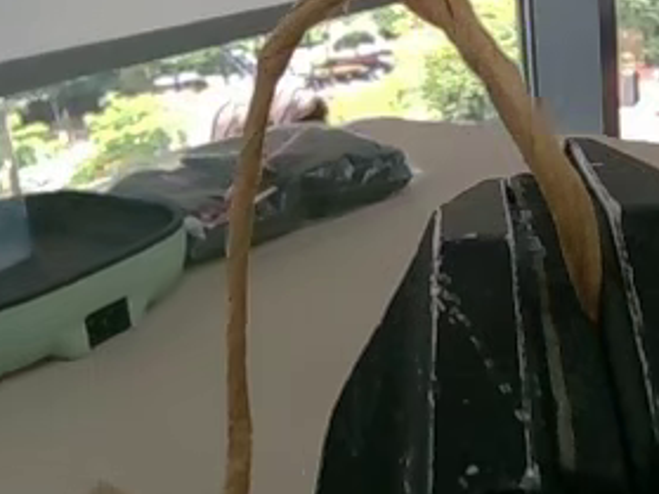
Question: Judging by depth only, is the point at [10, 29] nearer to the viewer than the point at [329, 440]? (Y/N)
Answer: N

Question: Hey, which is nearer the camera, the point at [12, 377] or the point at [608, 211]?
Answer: The point at [608, 211] is closest.

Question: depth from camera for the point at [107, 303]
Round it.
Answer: The point at [107, 303] sits about 22 in away.

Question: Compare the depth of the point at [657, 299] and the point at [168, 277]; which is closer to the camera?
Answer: the point at [657, 299]

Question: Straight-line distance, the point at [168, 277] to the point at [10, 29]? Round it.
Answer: That's roughly 15 in.

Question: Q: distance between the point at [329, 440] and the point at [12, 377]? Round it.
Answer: I get 20 in.

